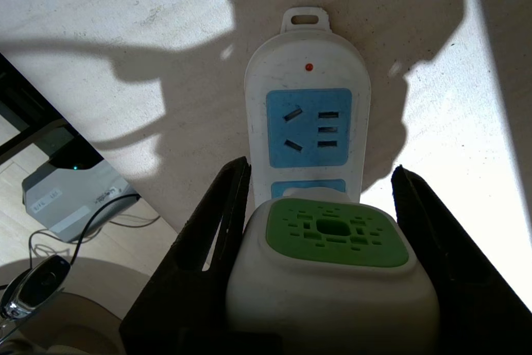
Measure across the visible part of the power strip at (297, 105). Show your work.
Physical span ≈ 5.1 cm
Endpoints: (246, 108), (369, 102)
Apparent span = √((369 - 246)² + (108 - 102)²) = 123 px
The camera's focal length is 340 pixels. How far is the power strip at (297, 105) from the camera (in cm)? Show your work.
Distance from the camera = focal length × physical span / apparent span = 340 × 5.1 / 123 = 14.1 cm
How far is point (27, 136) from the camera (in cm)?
65.6
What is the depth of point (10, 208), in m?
1.137
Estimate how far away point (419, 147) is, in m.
0.191
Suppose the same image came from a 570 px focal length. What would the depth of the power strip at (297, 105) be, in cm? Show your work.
Distance from the camera = focal length × physical span / apparent span = 570 × 5.1 / 123 = 23.6 cm
